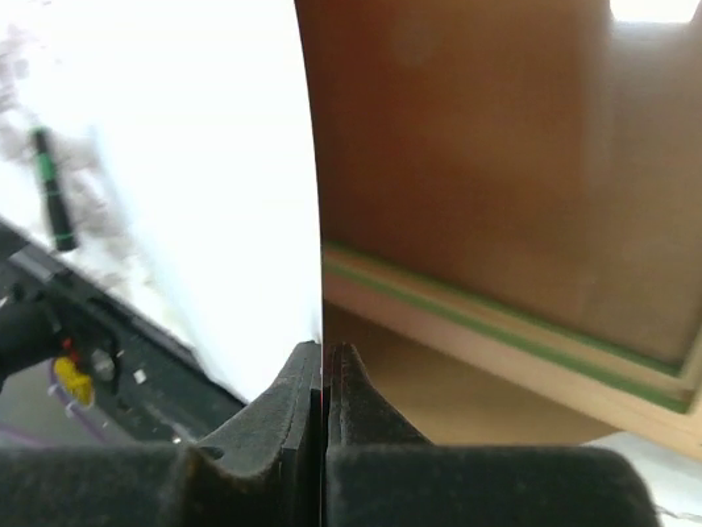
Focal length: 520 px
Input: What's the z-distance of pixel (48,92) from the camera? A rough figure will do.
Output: 0.38 meters.
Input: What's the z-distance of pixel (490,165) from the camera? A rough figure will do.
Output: 0.20 meters.
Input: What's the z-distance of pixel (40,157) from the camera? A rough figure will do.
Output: 0.41 meters.
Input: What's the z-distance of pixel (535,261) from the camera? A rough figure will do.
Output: 0.20 meters.
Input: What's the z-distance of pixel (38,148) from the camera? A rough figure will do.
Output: 0.40 meters.
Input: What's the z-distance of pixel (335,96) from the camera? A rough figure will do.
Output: 0.24 meters.
